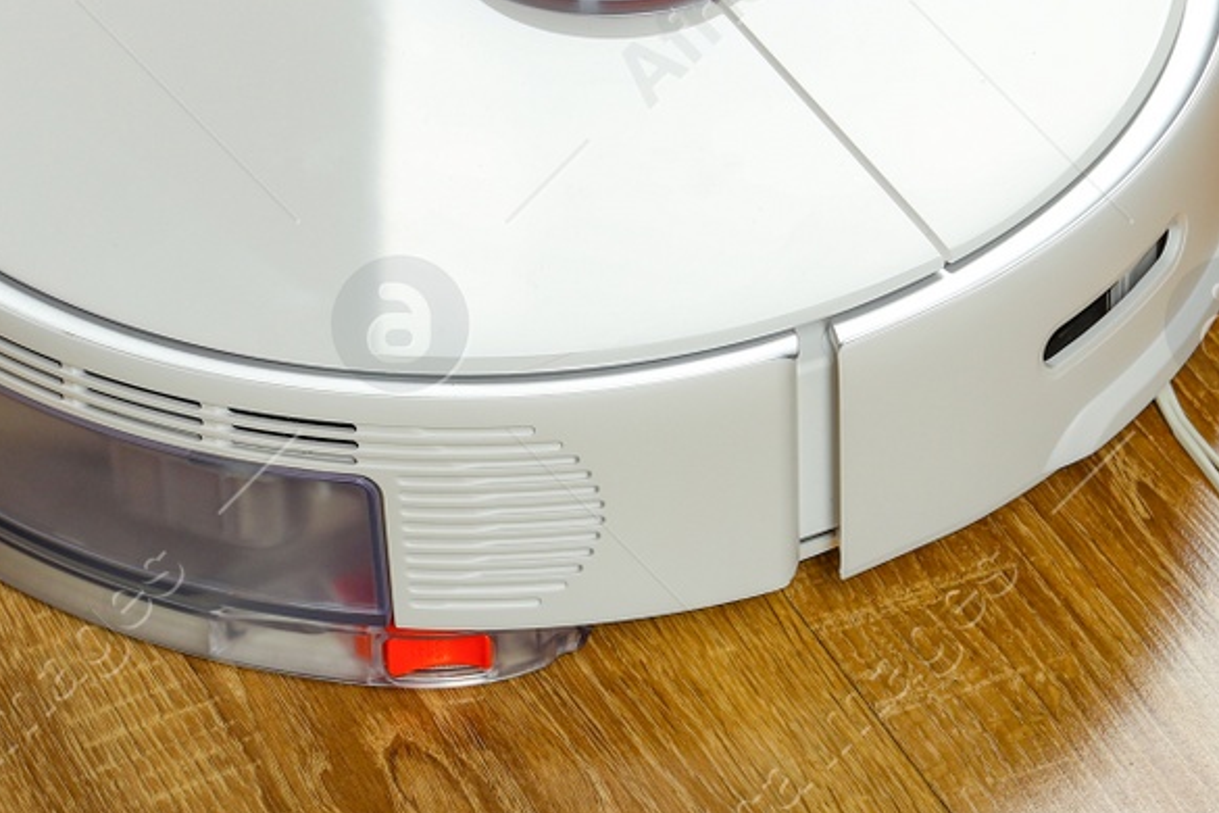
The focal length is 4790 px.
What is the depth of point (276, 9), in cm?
110.5
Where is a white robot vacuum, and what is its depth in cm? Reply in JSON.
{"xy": [484, 92], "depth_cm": 109.3}
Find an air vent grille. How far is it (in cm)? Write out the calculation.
Pixel: (484, 515)
Endpoints: (361, 463), (590, 555)
Size in pixels = sqrt((590 - 361)^2 + (555 - 463)^2) = 247 px
Physical size ≈ 5.5 cm
Distance = focal length * physical size / size in pixels = 4790 * 5.5 / 247 = 106.7 cm
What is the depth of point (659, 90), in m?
1.097
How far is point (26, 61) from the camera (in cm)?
109.4
